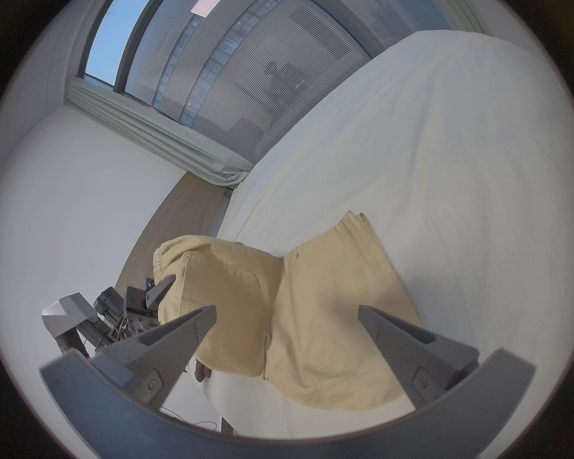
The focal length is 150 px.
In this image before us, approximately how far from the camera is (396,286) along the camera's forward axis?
0.496ft

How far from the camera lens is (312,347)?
19.4cm

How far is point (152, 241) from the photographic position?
80.5 centimetres

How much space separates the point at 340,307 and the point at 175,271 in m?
0.238

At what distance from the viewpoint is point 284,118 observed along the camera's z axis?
1.052m

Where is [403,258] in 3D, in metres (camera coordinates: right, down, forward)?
(0.140, 0.034, 0.158)

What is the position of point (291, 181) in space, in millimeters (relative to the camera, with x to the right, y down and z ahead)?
(17, -159, 498)

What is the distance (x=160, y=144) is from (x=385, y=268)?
1.576 m

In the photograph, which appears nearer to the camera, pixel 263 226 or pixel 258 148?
pixel 263 226

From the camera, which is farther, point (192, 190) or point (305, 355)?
point (192, 190)

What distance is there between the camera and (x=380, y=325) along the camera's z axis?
0.068 m

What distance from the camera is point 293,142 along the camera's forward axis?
2.359 ft

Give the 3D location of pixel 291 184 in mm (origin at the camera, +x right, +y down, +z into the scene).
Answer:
(15, -148, 493)

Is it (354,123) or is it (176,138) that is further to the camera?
(176,138)

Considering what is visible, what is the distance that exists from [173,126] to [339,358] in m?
1.550

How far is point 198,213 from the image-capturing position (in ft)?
3.605

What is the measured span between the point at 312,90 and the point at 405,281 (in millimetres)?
1291

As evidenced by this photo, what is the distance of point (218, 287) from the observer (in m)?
0.215

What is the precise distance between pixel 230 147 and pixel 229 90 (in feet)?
1.552

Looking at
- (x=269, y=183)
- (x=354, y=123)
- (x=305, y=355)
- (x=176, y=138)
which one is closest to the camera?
(x=305, y=355)

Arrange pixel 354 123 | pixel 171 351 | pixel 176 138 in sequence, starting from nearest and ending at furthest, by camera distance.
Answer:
pixel 171 351
pixel 354 123
pixel 176 138

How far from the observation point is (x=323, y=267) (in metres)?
0.246

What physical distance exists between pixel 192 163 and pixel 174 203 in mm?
366
